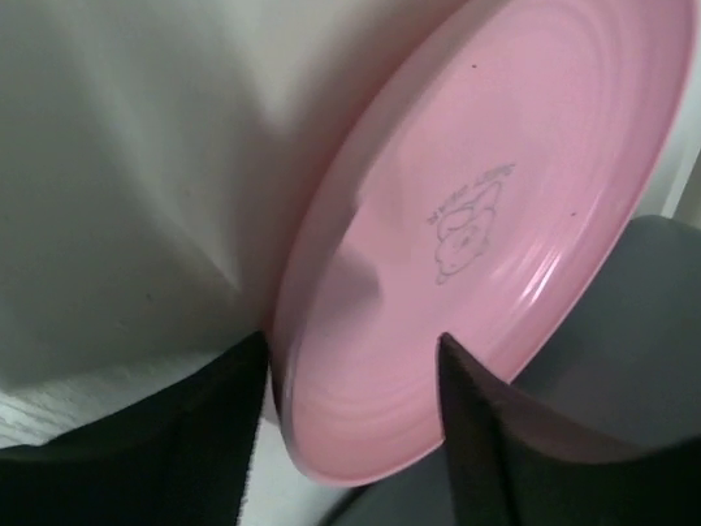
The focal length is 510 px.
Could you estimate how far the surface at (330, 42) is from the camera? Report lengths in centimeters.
10.7 centimetres
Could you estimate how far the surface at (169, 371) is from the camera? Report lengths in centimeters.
12.8 centimetres
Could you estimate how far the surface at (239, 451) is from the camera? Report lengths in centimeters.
11.9 centimetres
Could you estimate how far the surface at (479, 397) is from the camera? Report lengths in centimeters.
9.2 centimetres
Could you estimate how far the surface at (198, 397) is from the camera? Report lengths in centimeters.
9.5 centimetres
